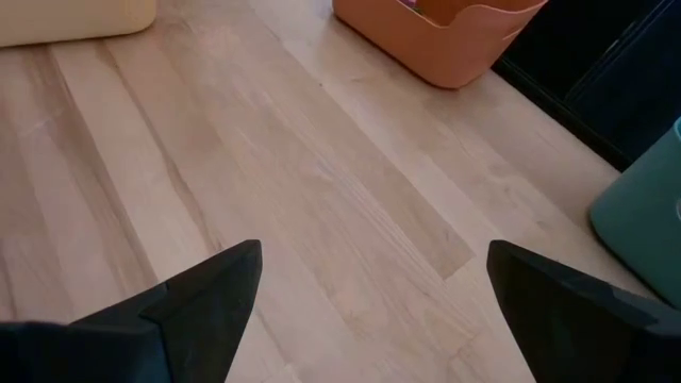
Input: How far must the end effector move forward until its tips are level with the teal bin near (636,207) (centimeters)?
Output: ~20 cm.
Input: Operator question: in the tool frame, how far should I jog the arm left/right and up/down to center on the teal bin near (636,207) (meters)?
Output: Right by 0.26 m / down by 0.07 m.
